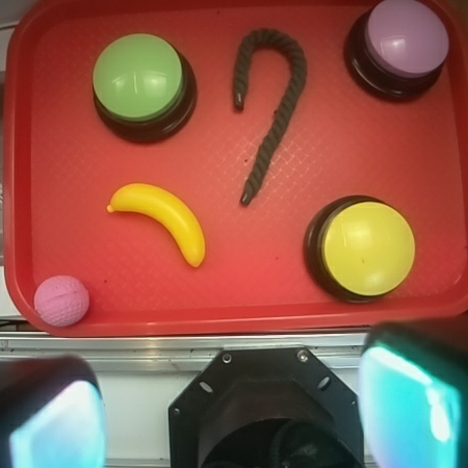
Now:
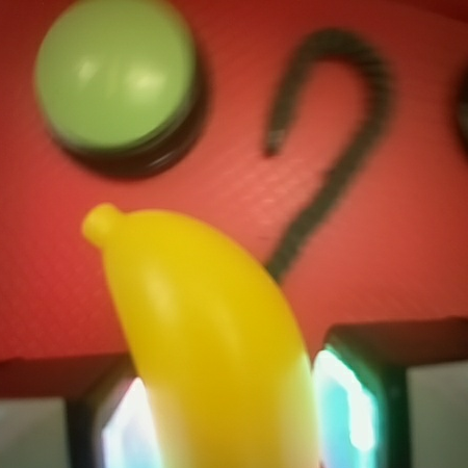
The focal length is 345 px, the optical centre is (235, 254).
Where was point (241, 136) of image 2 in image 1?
[217, 105]
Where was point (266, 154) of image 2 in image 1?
[235, 111]
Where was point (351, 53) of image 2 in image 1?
[273, 41]
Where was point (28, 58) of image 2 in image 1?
[75, 85]
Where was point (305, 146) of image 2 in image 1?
[257, 102]
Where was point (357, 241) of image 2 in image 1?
[303, 153]
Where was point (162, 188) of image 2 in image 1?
[175, 145]
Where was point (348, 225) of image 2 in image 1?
[296, 144]
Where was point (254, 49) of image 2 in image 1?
[214, 52]
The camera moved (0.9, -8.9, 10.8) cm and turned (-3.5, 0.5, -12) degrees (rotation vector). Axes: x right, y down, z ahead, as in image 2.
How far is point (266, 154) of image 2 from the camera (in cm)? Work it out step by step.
Match in image 1: (235, 111)
Lens distortion: small
Without the rotation = (235, 111) rotated by (3.5, -0.5, 12) degrees = (265, 89)
Disparity in y = 89 − 154 = -65 px
Pixels from centre = 89 − 254 = -165 px
Depth = (focal length × move down − pixels from centre × move ahead) / disparity = (345 × (-8.9) − (-165) × 10.8) / (-65) = (-3070.5 − (-1782)) / (-65) = -1288.5 / (-65) = 19.8 cm
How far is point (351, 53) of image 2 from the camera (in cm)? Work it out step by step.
Match in image 1: (273, 41)
Lens distortion: too large to triangulate
Depth ≈ 19.2 cm
